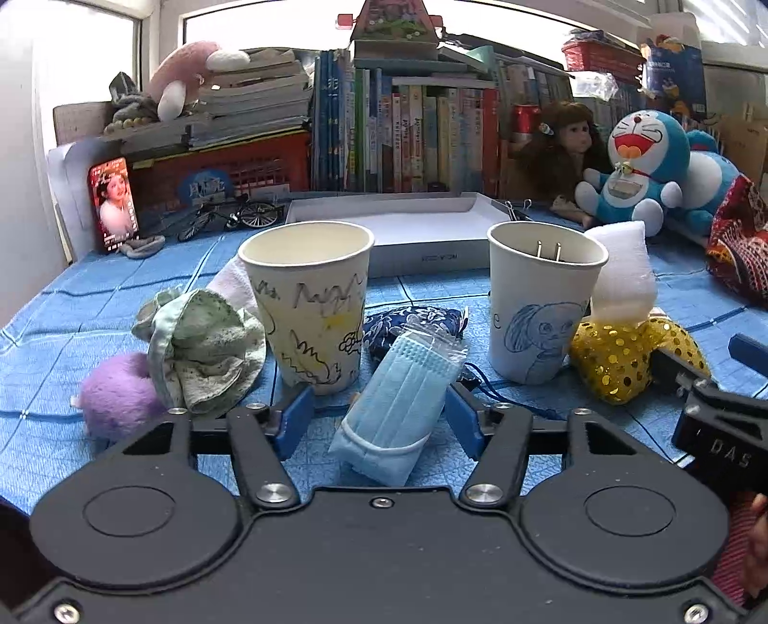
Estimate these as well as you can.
What does the scribbled paper cup at (310, 307) measure across? A rough figure will do. -> 6 centimetres
I'd like the real length of the scribbled paper cup at (310, 307), please. A rough figure will do. -> 11 centimetres
Give an estimate of the distance between the folded pale-blue face mask at (401, 401) and the scribbled paper cup at (310, 307). A rough figure will do. -> 7 centimetres
